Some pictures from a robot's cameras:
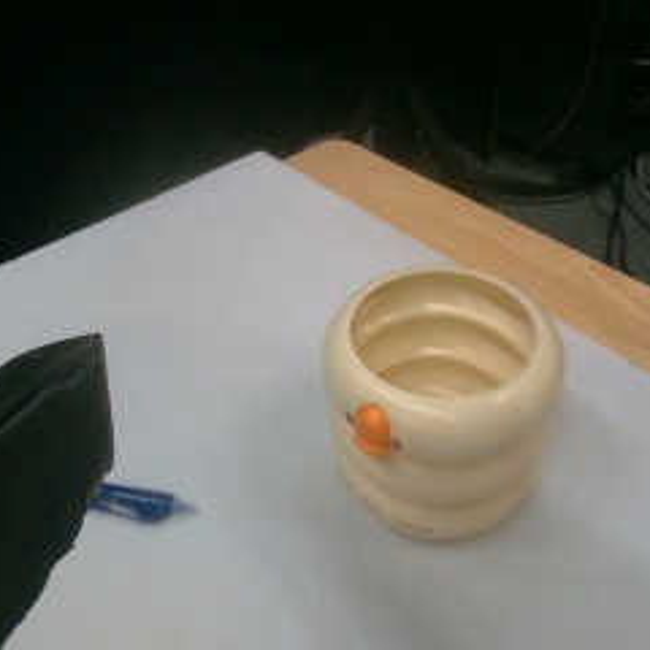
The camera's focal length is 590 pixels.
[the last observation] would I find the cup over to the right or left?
right

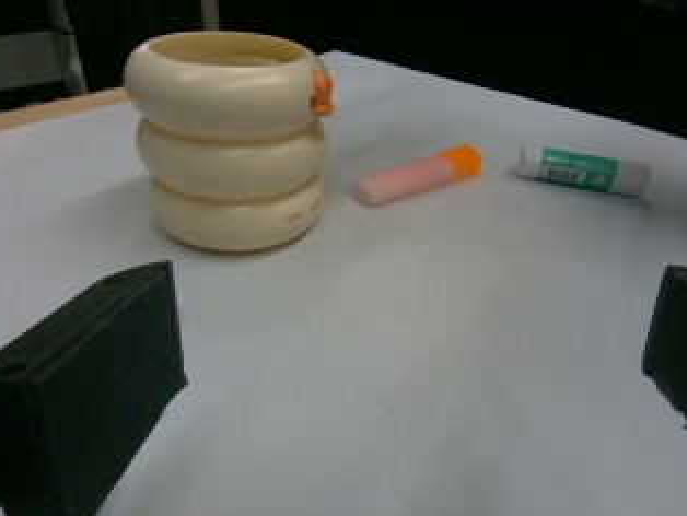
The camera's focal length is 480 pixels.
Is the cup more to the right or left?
left

